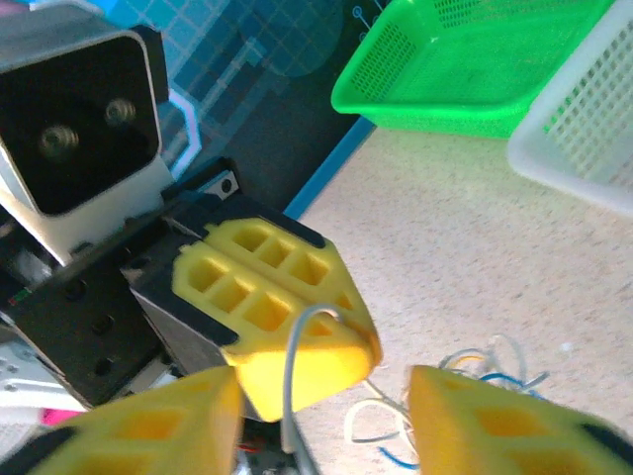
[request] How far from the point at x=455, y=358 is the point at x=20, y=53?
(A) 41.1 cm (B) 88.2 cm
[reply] A
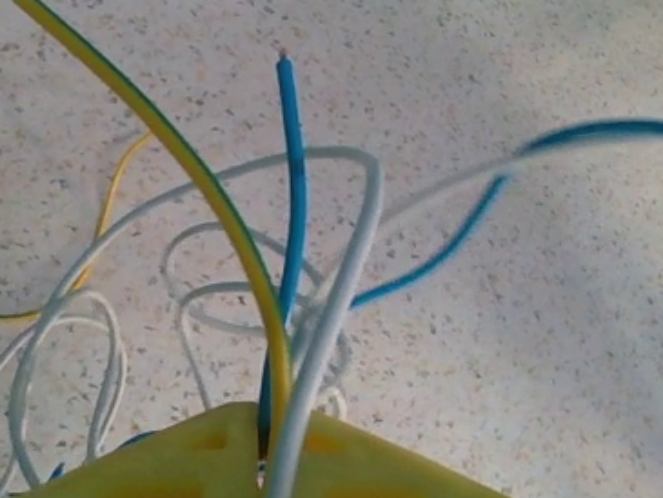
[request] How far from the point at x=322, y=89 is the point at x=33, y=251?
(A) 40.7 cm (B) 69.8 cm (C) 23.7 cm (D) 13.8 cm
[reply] D
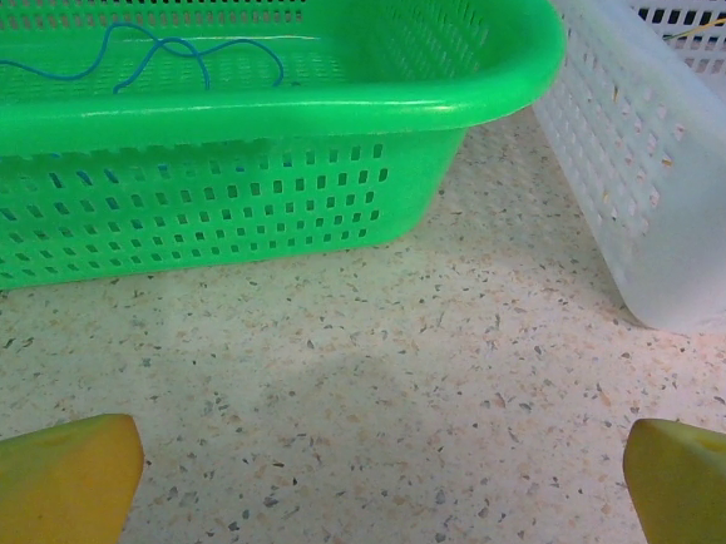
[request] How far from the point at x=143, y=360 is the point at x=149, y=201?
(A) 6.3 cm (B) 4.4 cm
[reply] A
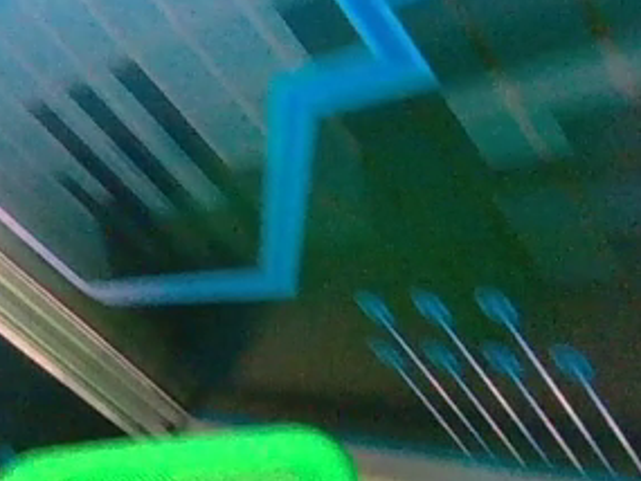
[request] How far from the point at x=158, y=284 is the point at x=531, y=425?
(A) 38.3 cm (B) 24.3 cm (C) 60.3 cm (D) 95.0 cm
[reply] B
